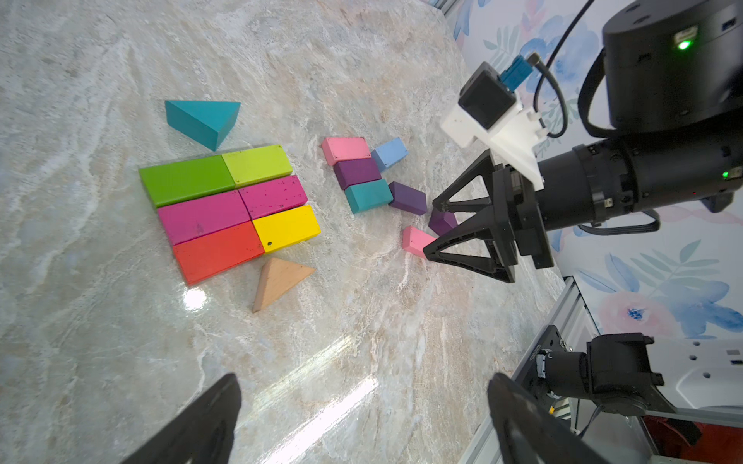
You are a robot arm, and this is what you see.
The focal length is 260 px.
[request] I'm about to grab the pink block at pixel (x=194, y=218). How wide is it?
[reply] 2.8 cm
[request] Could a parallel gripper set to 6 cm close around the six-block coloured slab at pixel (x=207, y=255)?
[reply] yes
